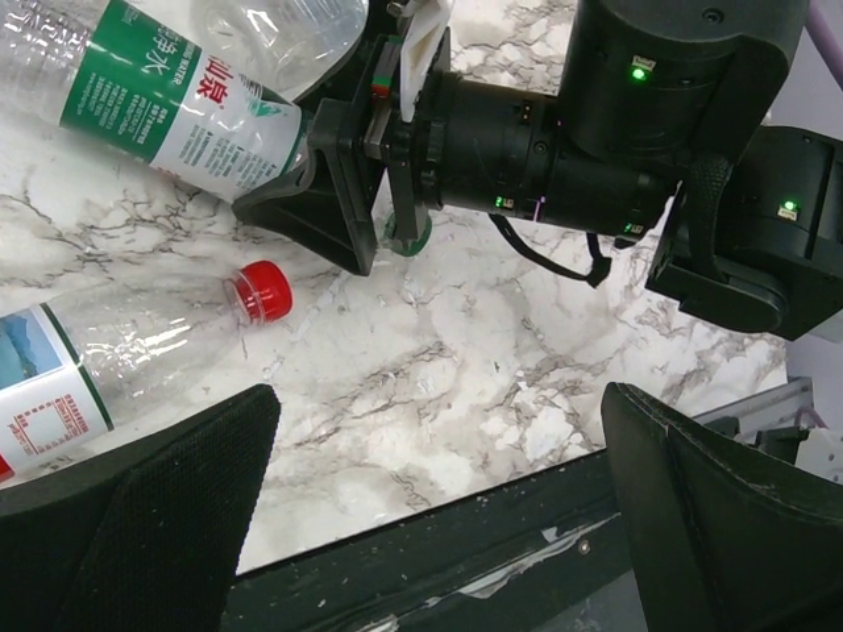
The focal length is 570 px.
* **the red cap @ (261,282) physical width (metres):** 0.024
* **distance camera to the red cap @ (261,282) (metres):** 0.291
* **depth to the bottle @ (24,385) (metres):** 0.216
